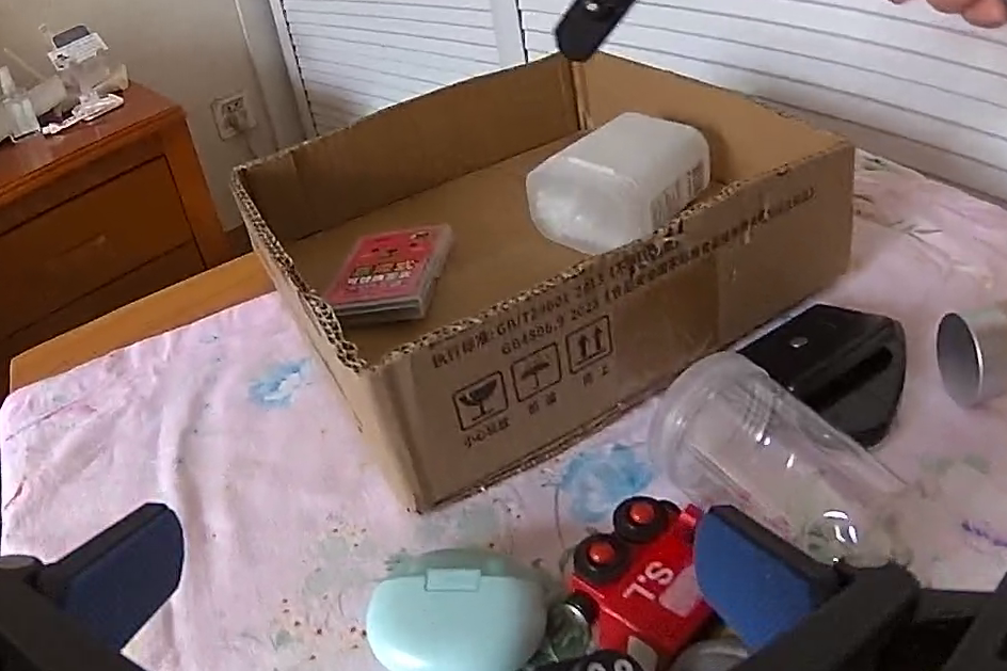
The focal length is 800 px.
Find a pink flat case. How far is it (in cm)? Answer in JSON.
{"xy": [393, 273], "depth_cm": 39.9}
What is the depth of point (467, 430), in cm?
29.5
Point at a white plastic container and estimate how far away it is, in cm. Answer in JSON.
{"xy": [618, 184], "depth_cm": 37.4}
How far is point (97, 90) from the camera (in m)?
1.251
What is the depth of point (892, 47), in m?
0.531
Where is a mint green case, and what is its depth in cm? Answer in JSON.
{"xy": [453, 625], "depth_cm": 24.2}
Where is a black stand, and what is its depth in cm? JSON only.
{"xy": [837, 365], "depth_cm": 29.9}
